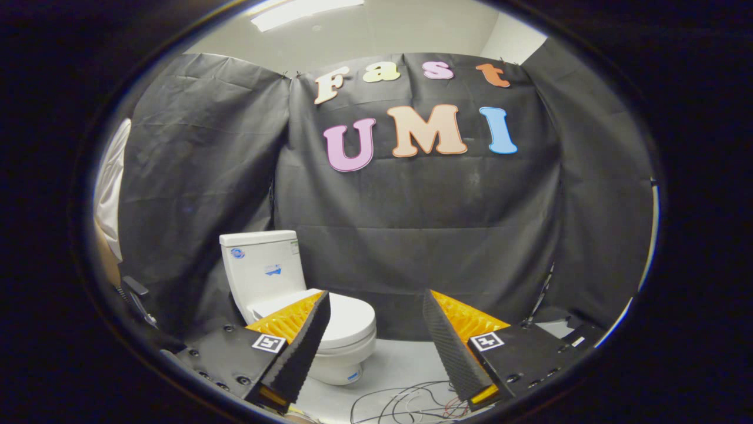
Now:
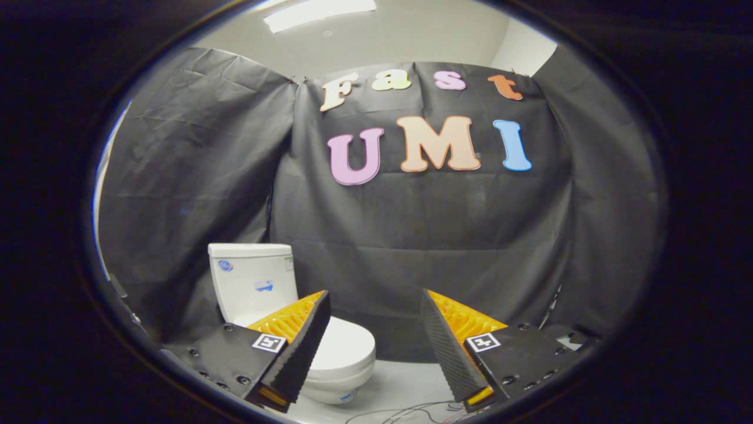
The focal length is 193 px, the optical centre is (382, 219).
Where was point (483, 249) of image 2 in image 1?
[473, 227]
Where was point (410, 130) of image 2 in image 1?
[400, 119]
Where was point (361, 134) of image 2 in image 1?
[354, 124]
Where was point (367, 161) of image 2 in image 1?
[362, 149]
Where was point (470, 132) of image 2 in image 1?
[456, 119]
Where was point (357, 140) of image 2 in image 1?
[351, 130]
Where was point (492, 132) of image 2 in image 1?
[478, 118]
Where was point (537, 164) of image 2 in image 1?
[524, 147]
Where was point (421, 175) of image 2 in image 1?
[412, 160]
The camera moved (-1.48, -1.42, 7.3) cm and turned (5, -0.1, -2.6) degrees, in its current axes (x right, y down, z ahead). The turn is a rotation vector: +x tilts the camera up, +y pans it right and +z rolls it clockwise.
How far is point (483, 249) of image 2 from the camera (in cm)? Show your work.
Match in image 1: (473, 227)
Lens distortion: too large to triangulate
Depth by eye ~ 70.9 cm
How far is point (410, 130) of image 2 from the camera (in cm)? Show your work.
Match in image 1: (400, 119)
Lens distortion: too large to triangulate
Depth by eye ~ 77.3 cm
